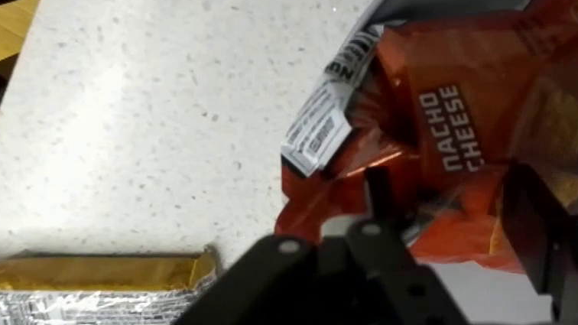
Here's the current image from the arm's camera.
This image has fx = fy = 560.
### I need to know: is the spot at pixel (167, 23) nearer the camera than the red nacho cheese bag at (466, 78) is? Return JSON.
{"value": false}

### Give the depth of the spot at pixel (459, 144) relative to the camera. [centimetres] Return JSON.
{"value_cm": 14.9}

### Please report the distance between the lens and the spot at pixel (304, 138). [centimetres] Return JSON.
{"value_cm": 17.3}

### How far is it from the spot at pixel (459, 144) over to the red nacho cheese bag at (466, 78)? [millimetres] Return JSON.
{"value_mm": 19}

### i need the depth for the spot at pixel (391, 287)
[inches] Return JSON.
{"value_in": 3.8}

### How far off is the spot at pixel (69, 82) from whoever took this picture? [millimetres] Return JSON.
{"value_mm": 238}

